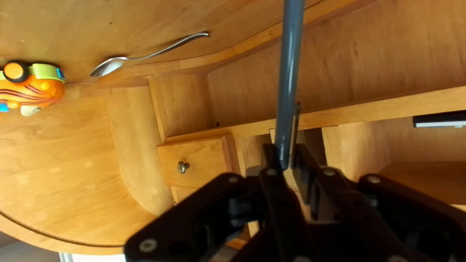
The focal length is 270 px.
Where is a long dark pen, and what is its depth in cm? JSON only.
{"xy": [289, 80], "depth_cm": 14.2}
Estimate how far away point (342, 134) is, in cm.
28.2
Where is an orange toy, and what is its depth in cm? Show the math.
Position in the image: (32, 88)
Edge pixels: (32, 63), (32, 114)
Size in the image = 114 − 63 = 51 px
True size ≈ 7.8 cm
Depth = focal length × true size / size in the image = 270 × 7.8 / 51 = 41.3 cm
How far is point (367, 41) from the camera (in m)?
0.371
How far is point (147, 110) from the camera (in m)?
0.638
